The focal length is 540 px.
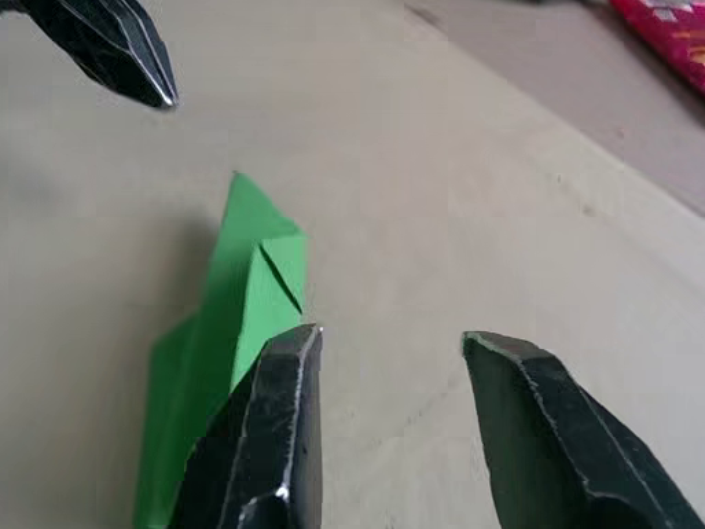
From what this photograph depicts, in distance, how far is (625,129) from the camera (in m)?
0.342

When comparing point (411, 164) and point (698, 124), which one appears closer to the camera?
point (411, 164)

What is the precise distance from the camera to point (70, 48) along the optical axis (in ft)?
0.638

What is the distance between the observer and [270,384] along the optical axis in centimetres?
7.2

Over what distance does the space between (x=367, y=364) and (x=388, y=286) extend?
0.040 m

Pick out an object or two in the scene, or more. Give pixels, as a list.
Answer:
- paper (216, 353)

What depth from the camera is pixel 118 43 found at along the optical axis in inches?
7.33

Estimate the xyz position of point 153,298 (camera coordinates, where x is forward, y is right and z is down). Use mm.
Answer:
(204, -75, 13)

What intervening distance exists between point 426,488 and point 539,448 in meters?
0.112

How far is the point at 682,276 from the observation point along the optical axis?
254 millimetres

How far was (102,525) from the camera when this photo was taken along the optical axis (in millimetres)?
149

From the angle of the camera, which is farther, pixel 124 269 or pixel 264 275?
pixel 124 269

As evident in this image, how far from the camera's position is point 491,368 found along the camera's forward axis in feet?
0.289

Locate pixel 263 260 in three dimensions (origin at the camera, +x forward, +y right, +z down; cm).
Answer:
(17.4, -2.9, -0.1)

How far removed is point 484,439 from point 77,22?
0.187 meters

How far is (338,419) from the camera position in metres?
0.182

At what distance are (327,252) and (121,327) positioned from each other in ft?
0.287

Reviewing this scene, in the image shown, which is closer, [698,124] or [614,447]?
[614,447]
